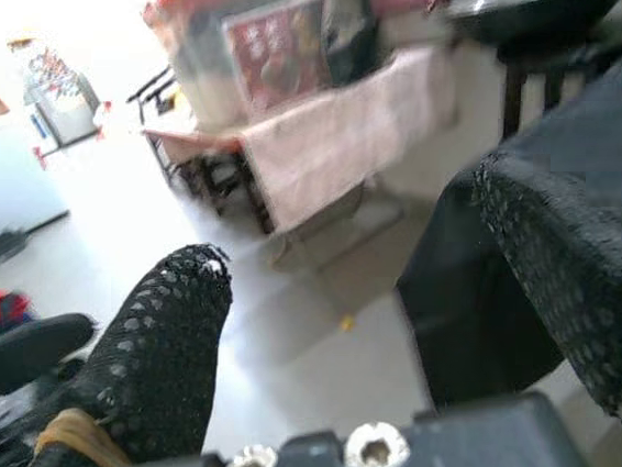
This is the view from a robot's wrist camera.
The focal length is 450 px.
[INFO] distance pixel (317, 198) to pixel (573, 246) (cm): 93.3
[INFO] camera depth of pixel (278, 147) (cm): 89.5
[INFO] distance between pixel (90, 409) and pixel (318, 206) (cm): 94.4
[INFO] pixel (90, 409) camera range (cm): 7.3
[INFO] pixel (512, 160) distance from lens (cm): 9.3
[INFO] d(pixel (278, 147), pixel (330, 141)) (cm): 12.9
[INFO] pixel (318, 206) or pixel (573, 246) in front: pixel (573, 246)
